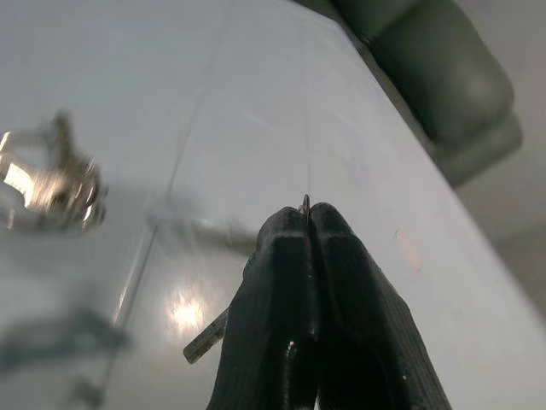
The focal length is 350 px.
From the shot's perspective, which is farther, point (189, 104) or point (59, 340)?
point (189, 104)

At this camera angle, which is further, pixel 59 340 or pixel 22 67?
pixel 22 67

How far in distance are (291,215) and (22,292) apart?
96 mm

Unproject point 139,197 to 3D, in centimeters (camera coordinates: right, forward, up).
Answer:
(-6.3, 16.4, 0.1)

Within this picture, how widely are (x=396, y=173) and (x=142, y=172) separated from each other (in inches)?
15.61

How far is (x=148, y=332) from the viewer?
0.454 ft

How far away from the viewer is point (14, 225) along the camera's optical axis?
12.3 centimetres

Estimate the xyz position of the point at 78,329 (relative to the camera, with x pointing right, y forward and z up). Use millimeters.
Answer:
(-68, 122, -45)

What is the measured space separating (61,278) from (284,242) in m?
0.098

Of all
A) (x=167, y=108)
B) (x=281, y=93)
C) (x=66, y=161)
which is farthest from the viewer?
(x=281, y=93)

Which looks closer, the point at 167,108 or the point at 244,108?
the point at 167,108

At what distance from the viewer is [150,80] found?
211 mm

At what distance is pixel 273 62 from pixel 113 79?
213 mm

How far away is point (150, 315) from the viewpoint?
142mm

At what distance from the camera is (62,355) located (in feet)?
0.379

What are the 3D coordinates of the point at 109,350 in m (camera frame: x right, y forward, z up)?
(-0.059, 0.126, -0.055)

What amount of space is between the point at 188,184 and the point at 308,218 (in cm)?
11.5

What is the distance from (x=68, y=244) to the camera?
0.132 metres

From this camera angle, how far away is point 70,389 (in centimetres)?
11.3

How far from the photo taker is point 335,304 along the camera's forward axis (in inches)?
2.43

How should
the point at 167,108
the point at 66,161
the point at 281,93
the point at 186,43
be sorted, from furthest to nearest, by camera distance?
1. the point at 281,93
2. the point at 186,43
3. the point at 167,108
4. the point at 66,161

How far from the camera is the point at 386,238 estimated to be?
357 millimetres

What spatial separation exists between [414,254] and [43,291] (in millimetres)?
363
